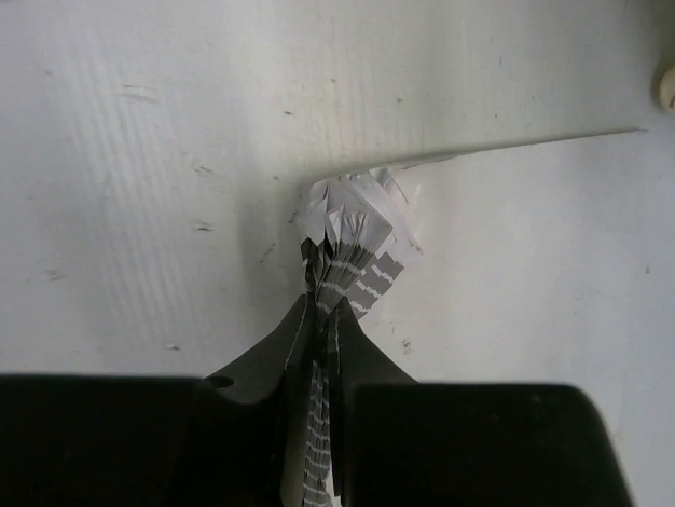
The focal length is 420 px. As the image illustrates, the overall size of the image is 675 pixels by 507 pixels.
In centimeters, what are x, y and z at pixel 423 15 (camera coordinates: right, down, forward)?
(3.2, -8.9, 15.8)

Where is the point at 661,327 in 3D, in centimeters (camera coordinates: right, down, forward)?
(17.4, 4.0, 22.2)

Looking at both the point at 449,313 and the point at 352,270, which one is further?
the point at 449,313

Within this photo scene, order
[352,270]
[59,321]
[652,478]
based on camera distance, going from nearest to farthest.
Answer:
[352,270], [59,321], [652,478]

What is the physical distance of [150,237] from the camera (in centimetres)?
15.9

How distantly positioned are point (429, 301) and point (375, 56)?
0.104 meters

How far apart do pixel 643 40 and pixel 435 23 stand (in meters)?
0.095

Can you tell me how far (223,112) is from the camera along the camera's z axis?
0.503ft

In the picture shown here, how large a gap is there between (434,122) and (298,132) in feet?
0.180

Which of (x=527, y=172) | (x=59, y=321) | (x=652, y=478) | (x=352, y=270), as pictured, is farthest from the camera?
(x=652, y=478)

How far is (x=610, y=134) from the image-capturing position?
0.187 meters

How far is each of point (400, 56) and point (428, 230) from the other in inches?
2.75

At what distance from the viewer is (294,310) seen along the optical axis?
126mm

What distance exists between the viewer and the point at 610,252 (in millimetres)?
202

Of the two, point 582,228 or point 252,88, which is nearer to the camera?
point 252,88

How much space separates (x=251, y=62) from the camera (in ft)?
0.495

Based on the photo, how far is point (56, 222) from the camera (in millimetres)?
152

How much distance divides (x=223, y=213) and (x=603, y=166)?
0.169m

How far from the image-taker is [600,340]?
8.47 inches

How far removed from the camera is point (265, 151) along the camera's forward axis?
6.28 inches

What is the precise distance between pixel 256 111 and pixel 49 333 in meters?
0.116

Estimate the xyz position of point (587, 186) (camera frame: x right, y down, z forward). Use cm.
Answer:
(11.4, -3.1, 19.1)

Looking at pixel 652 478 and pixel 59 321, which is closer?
pixel 59 321
